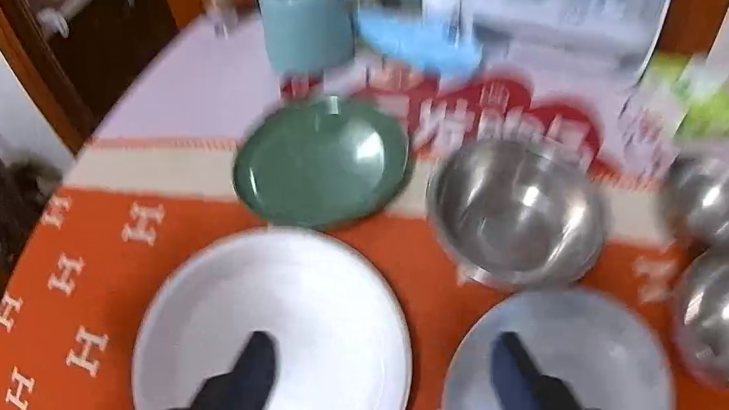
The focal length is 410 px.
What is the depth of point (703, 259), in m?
0.252
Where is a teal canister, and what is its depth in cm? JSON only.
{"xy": [302, 2], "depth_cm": 40.3}
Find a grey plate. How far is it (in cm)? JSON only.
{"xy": [580, 336], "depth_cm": 28.3}
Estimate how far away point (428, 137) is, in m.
0.422
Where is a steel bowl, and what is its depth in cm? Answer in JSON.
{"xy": [516, 215], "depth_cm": 36.0}
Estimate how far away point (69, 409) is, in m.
0.272
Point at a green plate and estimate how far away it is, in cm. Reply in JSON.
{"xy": [328, 162], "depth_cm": 40.6}
